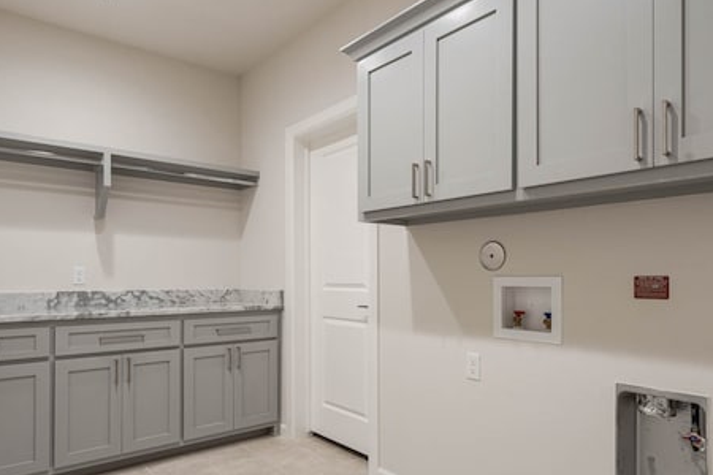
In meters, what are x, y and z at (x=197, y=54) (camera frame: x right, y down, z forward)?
(-1.16, -1.33, 3.85)

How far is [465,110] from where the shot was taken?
1988mm

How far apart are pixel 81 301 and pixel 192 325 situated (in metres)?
0.77

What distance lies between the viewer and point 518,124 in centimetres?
180

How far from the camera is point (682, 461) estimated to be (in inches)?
67.0

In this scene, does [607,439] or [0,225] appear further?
[0,225]

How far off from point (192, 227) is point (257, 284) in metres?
0.65

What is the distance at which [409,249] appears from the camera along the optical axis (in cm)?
261

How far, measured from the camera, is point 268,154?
3859 millimetres

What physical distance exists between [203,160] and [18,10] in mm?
1431

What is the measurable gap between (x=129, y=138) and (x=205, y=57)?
2.72 ft

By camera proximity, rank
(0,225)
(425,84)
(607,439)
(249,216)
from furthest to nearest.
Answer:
(249,216) → (0,225) → (425,84) → (607,439)

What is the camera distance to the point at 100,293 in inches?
134

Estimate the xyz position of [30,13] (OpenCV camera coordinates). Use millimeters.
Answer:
(-2018, -1383, 3266)

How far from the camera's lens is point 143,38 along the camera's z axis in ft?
11.8

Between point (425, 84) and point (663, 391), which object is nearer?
point (663, 391)

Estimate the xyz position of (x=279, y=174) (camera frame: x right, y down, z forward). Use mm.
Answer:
(-547, -439, 3703)

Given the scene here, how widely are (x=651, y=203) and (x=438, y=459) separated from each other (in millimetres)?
1461

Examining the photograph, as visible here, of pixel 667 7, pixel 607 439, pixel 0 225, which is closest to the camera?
pixel 667 7

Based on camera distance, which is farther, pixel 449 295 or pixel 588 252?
pixel 449 295

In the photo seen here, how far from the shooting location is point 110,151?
128 inches

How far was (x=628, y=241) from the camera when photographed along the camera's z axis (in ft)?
5.86

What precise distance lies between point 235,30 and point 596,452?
126 inches
